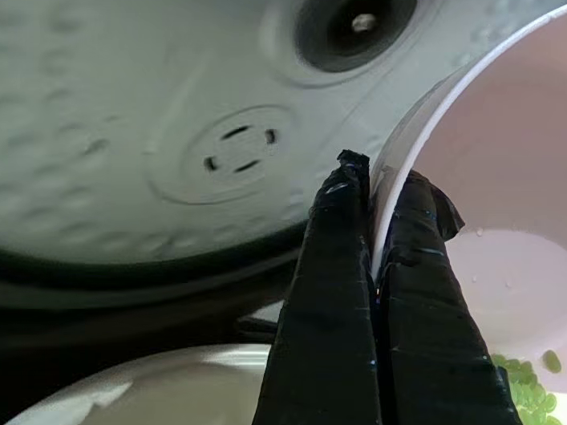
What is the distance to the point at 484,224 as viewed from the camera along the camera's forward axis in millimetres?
172

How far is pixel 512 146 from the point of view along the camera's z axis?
0.162 metres

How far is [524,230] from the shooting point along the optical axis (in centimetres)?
17.3

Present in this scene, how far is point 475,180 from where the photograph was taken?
0.166 meters

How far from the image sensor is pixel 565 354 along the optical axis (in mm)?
178

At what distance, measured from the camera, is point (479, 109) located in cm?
15.5

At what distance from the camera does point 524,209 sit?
171 millimetres

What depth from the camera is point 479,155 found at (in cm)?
16.2

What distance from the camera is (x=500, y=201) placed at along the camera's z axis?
0.170 m
